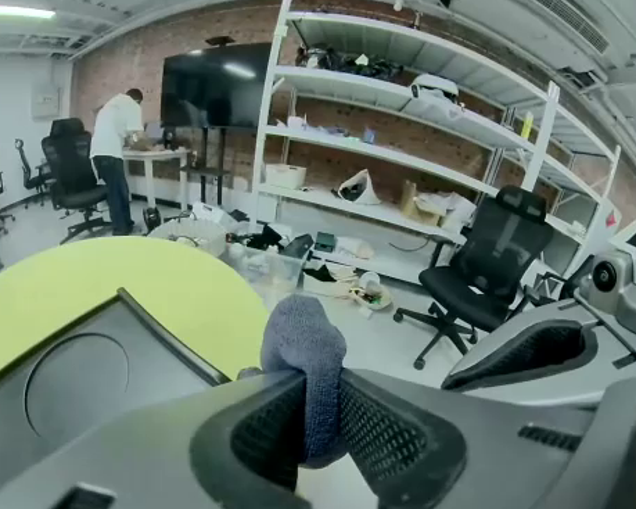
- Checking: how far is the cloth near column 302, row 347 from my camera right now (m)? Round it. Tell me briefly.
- Looks like 0.1m.
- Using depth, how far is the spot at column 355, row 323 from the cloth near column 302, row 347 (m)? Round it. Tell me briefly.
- Roughly 1.4m in a straight line.
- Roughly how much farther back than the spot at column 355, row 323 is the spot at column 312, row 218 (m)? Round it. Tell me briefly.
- Approximately 1.0m.
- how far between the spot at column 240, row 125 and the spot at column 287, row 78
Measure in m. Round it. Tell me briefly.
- About 0.6m apart.
